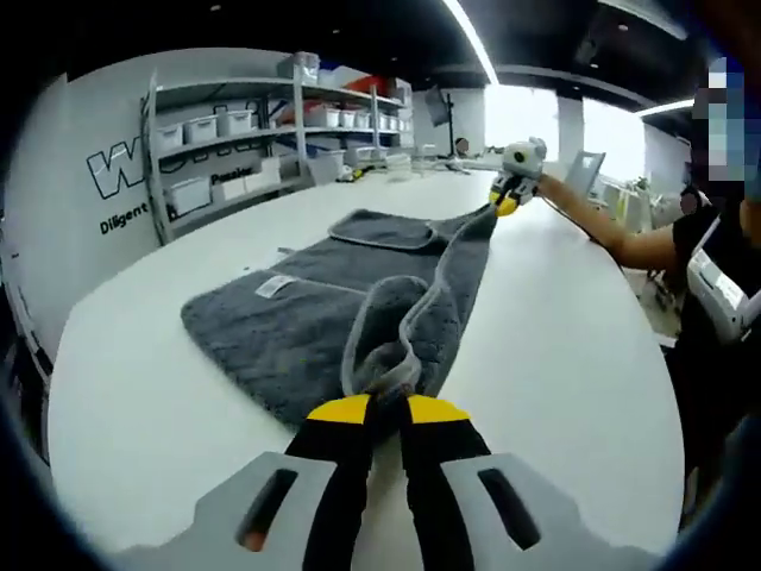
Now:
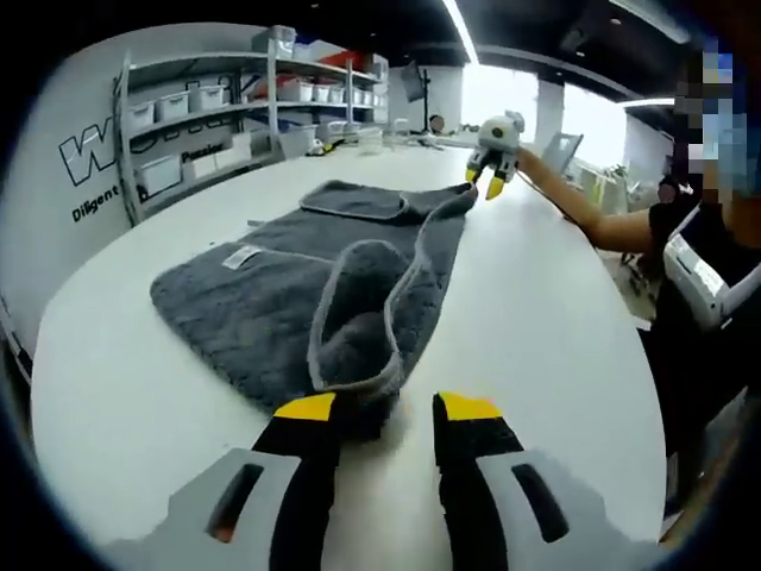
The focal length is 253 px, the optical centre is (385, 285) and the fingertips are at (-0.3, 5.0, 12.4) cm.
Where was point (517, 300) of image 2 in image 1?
[545, 324]
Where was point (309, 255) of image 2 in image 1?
[342, 286]
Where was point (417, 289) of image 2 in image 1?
[438, 308]
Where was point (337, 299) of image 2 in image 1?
[367, 330]
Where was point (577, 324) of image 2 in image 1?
[601, 344]
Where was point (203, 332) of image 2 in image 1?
[240, 360]
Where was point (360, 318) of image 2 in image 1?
[387, 345]
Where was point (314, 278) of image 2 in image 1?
[348, 310]
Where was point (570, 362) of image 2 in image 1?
[594, 381]
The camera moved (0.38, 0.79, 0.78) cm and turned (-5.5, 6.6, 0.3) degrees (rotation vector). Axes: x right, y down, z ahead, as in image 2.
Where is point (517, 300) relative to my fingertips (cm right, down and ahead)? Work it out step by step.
In image 1: (545, 324)
Lens distortion: too large to triangulate
Depth ~ 21.6 cm
Right of the camera ~ 12.5 cm
Down from the camera ~ 1.4 cm
Offset = (right, down, depth) - fingertips = (12.5, 1.4, 21.6) - (-0.3, 5.0, 12.4) = (12.8, -3.6, 9.2) cm
Between the fingers? no
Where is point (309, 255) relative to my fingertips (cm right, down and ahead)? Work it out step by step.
In image 1: (342, 286)
Lens distortion: small
Without the rotation = (342, 286) rotated by (5.5, -6.6, -0.3) degrees = (311, 262)
Parallax in y = 262 - 255 = 7 px, too small to triangulate
Depth ~ 27.5 cm
Right of the camera ~ -8.6 cm
Down from the camera ~ -3.4 cm
Offset = (right, down, depth) - fingertips = (-8.6, -3.4, 27.5) - (-0.3, 5.0, 12.4) = (-8.3, -8.4, 15.1) cm
Between the fingers? no
